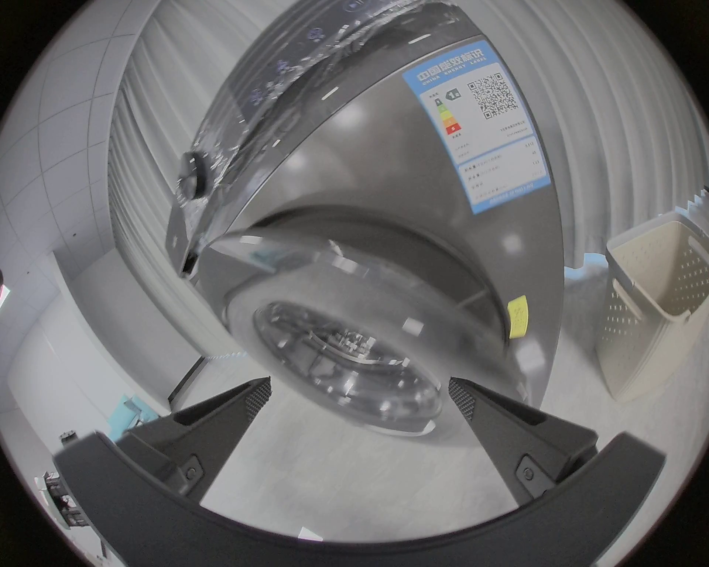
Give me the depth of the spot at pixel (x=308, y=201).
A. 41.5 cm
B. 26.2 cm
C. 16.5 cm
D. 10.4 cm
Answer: C
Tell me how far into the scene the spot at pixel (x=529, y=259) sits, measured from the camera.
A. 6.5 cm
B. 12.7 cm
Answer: B
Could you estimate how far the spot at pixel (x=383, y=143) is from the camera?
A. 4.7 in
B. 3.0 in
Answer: A
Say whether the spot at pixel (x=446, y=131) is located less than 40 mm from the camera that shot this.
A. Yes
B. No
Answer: B
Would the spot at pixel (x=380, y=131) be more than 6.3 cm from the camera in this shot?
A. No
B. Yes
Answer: B
